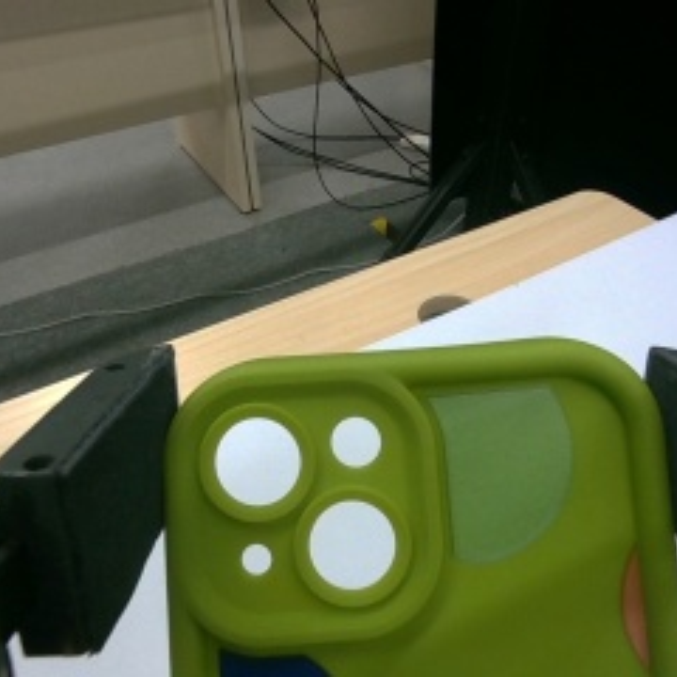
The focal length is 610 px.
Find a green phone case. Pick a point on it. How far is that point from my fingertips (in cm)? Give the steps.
Where the fingertips would meet: at (409, 379), depth ≈ 11.4 cm
Green phone case: at (421, 526), depth ≈ 8.4 cm
Forward = object depth - fingertip depth = 8.4 - 11.4 = -3.0 cm
Right of the fingertips ≈ -0.1 cm
Down from the fingertips ≈ 1.8 cm
Straight-line distance = sqrt(forward^2 + right^2 + down^2) = sqrt((-3.0)^2 + (-0.1)^2 + 1.8^2) = 3.5 cm
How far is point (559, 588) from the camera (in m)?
0.085
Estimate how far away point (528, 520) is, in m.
0.085
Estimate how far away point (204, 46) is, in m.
1.469
